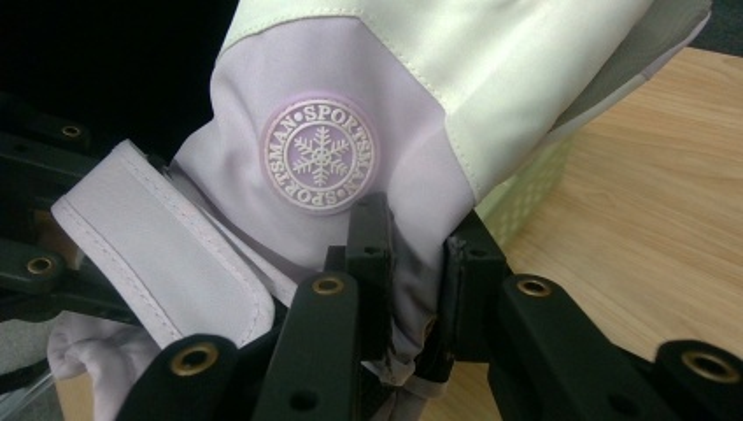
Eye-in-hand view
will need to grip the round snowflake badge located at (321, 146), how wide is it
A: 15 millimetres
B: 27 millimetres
B
